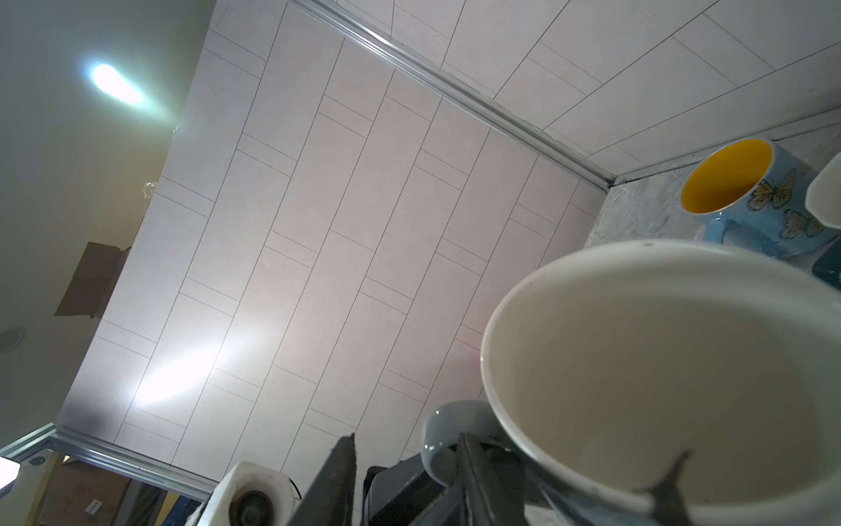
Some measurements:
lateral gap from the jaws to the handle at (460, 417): Right: 2.2 centimetres.
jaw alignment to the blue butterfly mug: Right: 36.0 centimetres; up: 1.3 centimetres.
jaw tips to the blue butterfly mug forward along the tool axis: 23.4 centimetres.
